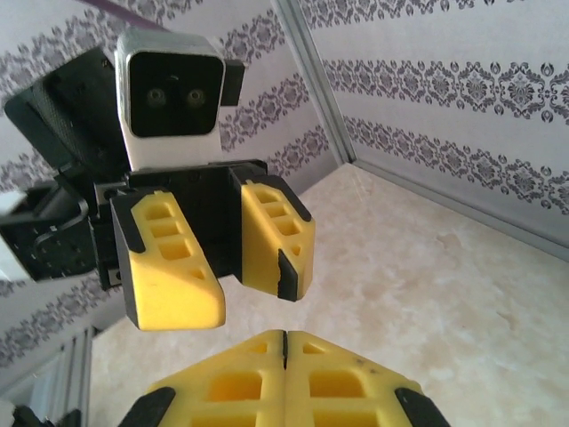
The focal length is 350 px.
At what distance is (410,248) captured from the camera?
56.8 cm

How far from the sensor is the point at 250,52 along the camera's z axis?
712 millimetres

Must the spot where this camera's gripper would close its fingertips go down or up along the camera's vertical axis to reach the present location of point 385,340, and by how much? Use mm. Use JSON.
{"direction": "down", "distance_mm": 130}

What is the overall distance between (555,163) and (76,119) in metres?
0.501

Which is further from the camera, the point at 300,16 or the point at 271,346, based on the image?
the point at 300,16

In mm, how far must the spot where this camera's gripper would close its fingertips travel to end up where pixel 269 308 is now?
524

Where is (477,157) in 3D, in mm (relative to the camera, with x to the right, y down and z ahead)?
(291, -91, 524)

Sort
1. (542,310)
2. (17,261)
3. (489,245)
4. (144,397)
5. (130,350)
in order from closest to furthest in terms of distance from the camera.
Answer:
(144,397)
(17,261)
(542,310)
(489,245)
(130,350)

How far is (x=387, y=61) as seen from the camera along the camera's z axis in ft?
1.878

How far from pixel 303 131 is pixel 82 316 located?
0.657m

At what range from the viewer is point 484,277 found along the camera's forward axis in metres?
0.474

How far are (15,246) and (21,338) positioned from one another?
26.48 inches

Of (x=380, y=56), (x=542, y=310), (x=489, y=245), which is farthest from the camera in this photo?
(x=380, y=56)

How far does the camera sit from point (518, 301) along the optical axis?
430 millimetres

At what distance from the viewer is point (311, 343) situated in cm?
8.2

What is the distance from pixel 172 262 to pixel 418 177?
65.2 centimetres

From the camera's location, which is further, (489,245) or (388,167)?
(388,167)

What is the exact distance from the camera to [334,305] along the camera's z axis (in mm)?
548

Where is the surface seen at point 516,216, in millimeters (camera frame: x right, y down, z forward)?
(352, -1, 526)

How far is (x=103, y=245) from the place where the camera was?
0.173 meters

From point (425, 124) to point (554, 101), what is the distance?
216 mm

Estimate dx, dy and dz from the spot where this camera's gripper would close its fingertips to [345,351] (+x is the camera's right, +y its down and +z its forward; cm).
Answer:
(1.3, -0.5, -1.5)

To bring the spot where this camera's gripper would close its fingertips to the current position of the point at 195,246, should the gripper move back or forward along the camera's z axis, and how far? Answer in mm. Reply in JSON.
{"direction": "forward", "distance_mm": 44}

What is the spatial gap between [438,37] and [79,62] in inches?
17.27

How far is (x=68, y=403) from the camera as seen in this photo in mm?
633

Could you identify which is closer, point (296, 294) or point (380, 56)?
point (296, 294)

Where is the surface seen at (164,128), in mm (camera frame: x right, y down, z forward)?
(-60, -44, 174)
